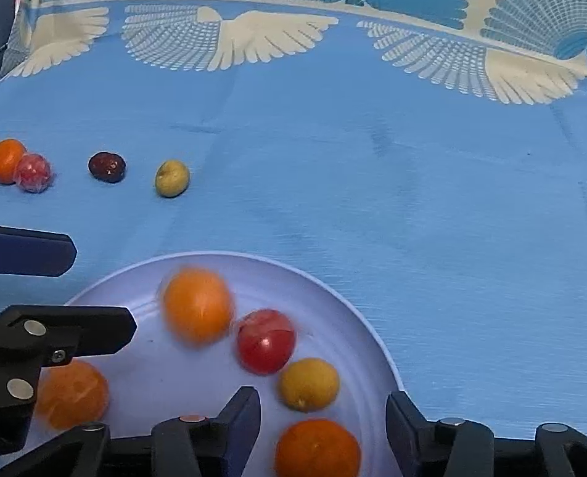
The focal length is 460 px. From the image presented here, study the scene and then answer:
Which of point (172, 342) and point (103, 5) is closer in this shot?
point (172, 342)

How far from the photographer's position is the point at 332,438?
17.6 centimetres

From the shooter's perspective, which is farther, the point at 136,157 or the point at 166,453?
the point at 136,157

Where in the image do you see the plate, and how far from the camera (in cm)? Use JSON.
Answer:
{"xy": [377, 366], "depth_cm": 20.8}

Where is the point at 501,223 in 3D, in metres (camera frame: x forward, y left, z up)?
(0.302, -0.145, 0.013)

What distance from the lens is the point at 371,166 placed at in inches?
13.49

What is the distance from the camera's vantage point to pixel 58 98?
0.44 meters

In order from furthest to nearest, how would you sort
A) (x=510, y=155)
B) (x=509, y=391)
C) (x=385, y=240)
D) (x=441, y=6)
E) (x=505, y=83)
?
(x=441, y=6), (x=505, y=83), (x=510, y=155), (x=385, y=240), (x=509, y=391)

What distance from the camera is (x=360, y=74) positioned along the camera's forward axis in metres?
0.44

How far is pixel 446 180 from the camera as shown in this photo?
1.092ft

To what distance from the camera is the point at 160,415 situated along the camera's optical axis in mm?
209

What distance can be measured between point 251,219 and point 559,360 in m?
0.21

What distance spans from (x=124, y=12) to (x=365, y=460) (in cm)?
59.1

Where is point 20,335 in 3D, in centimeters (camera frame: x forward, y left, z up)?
(11.0, 7.7, -2.5)

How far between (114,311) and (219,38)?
424mm

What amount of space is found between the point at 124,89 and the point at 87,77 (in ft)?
0.24

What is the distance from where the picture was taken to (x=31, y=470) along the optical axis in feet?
0.22

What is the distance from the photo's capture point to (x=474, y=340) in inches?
9.45
